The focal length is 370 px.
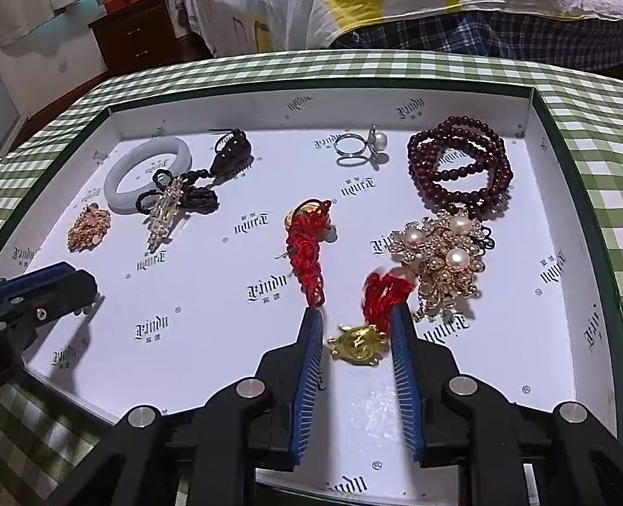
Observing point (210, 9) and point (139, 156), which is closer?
point (139, 156)

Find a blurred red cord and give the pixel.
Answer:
[385,293]

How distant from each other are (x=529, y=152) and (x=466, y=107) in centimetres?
4.7

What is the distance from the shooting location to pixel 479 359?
0.401 ft

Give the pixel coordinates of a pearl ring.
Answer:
(361, 147)

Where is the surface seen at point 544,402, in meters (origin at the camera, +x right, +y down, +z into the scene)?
(0.082, 0.056, 0.104)

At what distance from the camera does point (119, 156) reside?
269 millimetres

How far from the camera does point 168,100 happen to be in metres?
0.25

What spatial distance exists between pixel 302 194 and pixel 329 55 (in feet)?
0.83

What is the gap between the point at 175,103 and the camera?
0.814ft

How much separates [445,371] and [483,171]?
0.14 meters

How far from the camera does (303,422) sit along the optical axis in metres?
0.08

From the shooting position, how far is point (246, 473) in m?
0.06

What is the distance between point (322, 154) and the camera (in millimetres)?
214

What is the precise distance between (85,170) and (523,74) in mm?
412

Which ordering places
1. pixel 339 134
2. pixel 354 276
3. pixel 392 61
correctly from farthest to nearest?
pixel 392 61
pixel 339 134
pixel 354 276

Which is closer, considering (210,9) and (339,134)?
(339,134)

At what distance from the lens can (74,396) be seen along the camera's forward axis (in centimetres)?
14.0

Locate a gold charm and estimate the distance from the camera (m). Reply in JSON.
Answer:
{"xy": [358, 344], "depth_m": 0.130}

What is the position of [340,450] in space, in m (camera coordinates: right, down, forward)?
(0.008, 0.068, 0.113)
